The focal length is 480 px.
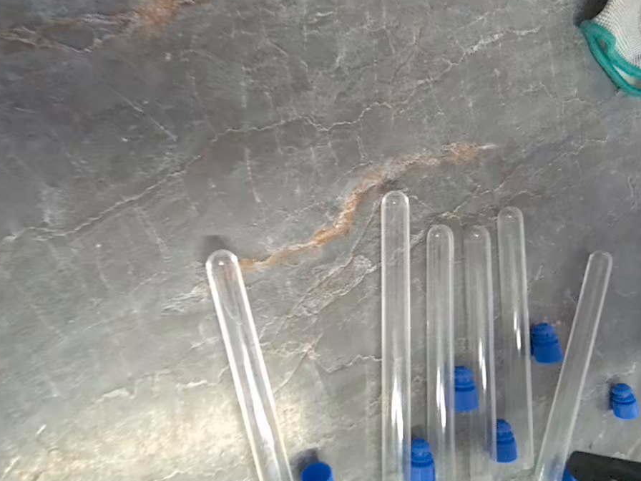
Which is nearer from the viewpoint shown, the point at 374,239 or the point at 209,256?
the point at 209,256

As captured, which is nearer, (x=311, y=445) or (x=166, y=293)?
(x=166, y=293)

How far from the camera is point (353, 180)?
0.754 feet

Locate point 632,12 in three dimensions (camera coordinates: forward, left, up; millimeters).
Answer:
(293, -182, 125)

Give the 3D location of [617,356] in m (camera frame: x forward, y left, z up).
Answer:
(0.347, -0.209, -0.077)

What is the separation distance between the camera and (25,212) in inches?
6.59

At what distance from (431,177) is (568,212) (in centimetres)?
11.1

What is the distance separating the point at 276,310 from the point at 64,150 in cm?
10.5

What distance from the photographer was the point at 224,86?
197 mm

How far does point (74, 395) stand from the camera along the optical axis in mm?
180

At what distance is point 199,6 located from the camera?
189mm

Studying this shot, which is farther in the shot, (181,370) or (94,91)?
(181,370)

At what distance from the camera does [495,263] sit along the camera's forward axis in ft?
0.909

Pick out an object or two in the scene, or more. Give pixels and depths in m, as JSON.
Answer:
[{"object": "single uncapped tube", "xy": [254, 398], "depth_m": 0.208}]

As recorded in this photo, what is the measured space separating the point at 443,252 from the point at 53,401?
0.626ft

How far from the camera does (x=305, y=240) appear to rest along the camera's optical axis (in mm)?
221

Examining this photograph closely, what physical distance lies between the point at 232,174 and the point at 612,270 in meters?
0.273

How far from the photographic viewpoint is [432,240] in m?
0.253
